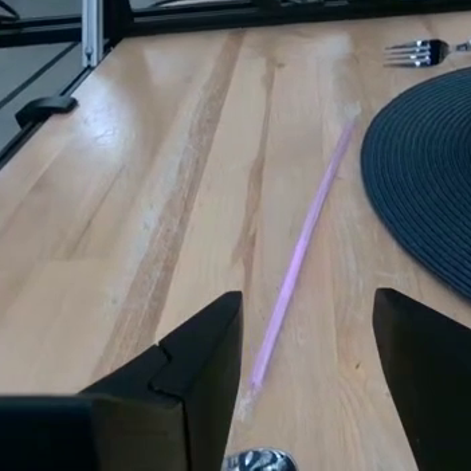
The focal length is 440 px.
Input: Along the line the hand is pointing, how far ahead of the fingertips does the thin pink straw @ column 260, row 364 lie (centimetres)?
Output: Roughly 7.9 cm.
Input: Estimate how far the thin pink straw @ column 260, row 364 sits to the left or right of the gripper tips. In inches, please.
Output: Left: 0.5 in.
